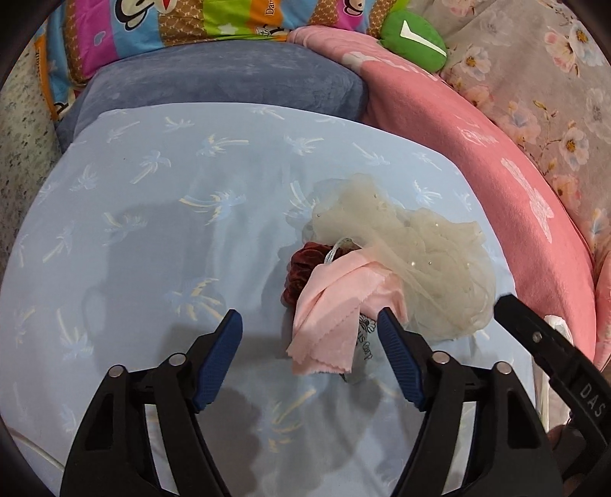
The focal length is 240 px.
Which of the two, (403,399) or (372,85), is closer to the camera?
(403,399)

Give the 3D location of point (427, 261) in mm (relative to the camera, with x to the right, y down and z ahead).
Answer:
(83, 9, 153)

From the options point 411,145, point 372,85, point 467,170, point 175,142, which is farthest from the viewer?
point 372,85

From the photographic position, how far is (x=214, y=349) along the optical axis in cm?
8.1

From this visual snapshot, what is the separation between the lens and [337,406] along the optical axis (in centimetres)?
13.1

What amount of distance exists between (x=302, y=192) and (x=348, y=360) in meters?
0.151

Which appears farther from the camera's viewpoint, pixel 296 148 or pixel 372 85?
pixel 372 85

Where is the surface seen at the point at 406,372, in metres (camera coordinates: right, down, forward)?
(0.036, 0.047, 0.075)

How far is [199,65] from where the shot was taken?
0.351 m

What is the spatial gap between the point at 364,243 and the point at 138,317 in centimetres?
16.4

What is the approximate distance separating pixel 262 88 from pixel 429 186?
378 mm

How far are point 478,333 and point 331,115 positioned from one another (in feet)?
1.951

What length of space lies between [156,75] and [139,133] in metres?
0.216

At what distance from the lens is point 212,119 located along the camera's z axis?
24.6 centimetres

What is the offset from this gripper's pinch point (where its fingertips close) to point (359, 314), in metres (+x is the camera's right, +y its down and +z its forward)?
(0.029, 0.004, 0.002)

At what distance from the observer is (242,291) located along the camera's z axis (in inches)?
6.14

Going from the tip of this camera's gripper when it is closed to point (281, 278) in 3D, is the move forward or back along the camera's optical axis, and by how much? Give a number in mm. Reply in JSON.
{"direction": "forward", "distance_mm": 38}

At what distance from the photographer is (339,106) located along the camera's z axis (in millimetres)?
544

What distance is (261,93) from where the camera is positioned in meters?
0.401

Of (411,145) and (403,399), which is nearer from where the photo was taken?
(403,399)

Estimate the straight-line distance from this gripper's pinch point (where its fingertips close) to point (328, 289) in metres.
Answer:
0.017

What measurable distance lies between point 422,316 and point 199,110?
346 mm

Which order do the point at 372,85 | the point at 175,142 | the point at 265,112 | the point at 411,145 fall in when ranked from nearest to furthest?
the point at 175,142 → the point at 265,112 → the point at 411,145 → the point at 372,85

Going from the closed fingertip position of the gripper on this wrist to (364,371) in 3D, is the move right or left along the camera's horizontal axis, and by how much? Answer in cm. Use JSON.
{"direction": "right", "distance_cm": 3.8}

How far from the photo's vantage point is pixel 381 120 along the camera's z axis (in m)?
0.537

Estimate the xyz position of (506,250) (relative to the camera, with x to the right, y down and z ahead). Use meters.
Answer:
(0.402, 0.002, 0.357)

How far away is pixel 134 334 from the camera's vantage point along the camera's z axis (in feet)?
0.388
